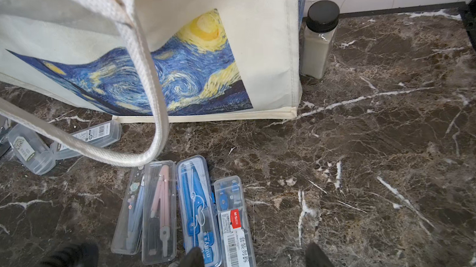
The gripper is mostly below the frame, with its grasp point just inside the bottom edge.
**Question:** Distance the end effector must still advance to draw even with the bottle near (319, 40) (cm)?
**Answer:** 24.6 centimetres.

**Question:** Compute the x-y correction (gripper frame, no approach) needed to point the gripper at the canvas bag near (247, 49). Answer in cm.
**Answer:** Left by 0.8 centimetres, up by 8.3 centimetres.

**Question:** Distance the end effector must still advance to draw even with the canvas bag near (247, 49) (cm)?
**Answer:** 13.8 centimetres.

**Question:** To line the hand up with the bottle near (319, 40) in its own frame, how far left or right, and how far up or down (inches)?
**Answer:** Right by 3.6 inches, up by 3.5 inches.

